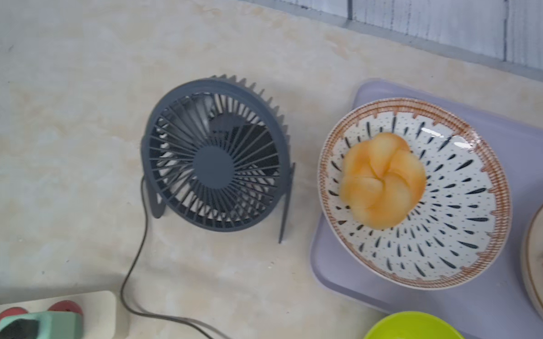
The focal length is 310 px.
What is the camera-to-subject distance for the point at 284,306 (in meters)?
0.301

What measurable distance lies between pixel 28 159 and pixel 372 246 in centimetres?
40.4

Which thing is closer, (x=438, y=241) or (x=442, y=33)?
(x=438, y=241)

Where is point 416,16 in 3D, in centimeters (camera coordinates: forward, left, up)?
(44.8, -19.6, 19.0)

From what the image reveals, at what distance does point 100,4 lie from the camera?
0.471 meters

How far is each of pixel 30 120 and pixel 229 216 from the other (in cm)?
29.2

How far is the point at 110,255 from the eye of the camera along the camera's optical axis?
0.317m

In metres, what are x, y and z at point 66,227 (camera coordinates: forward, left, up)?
(0.328, 0.224, -0.061)

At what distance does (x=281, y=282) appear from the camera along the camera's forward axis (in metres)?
0.311

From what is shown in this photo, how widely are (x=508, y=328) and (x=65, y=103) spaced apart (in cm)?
55.9

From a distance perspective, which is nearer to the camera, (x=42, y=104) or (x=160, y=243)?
(x=160, y=243)

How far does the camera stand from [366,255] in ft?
0.995

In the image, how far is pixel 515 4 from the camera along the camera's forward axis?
1.314 feet

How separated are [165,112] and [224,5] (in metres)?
0.283

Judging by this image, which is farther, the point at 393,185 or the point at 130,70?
the point at 130,70

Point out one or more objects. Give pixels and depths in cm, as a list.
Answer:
- green adapter [50, 329]: 22.0 cm
- tray [499, 314]: 30.5 cm
- dark desk fan [218, 158]: 26.6 cm

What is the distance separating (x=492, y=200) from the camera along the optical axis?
0.324m

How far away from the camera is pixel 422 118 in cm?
36.8
